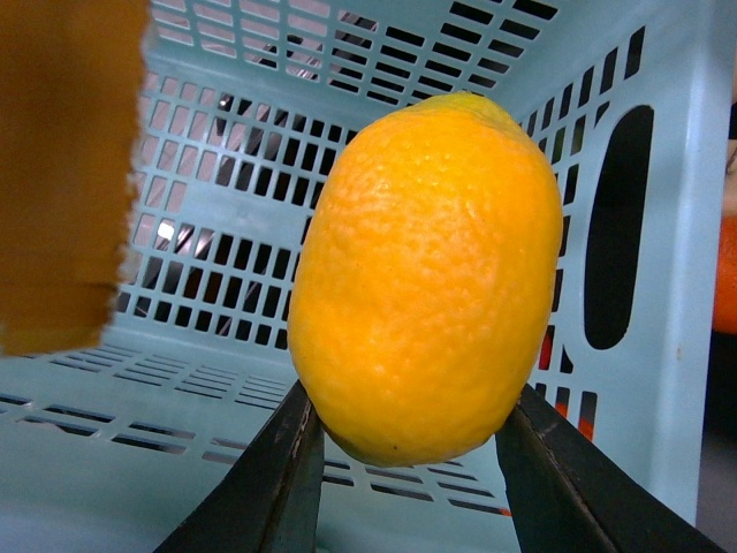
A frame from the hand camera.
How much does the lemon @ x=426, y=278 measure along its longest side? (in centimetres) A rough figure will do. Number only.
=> 7
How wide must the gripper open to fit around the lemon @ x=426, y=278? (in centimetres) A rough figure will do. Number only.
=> 5
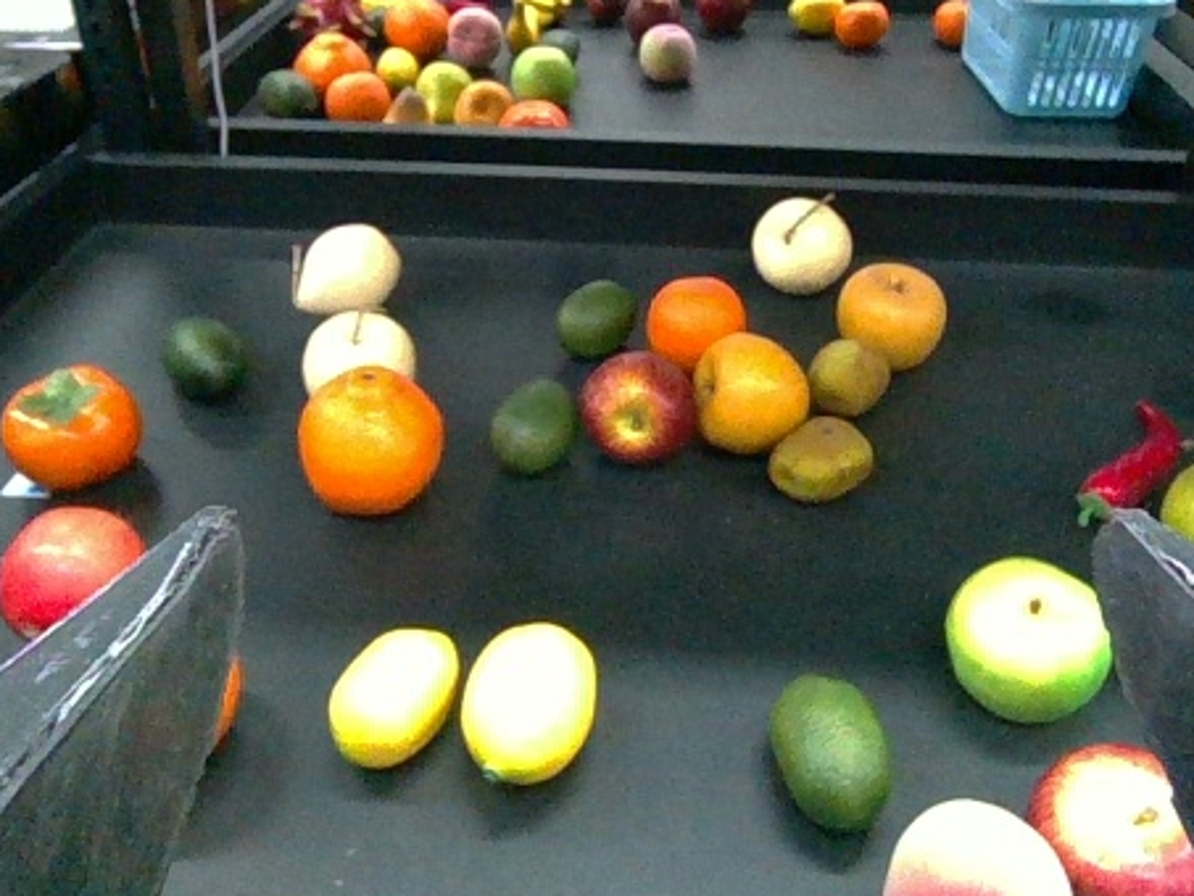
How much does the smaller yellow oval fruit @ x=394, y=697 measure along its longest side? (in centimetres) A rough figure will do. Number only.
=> 8
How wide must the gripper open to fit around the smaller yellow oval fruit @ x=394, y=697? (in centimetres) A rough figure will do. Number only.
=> 6
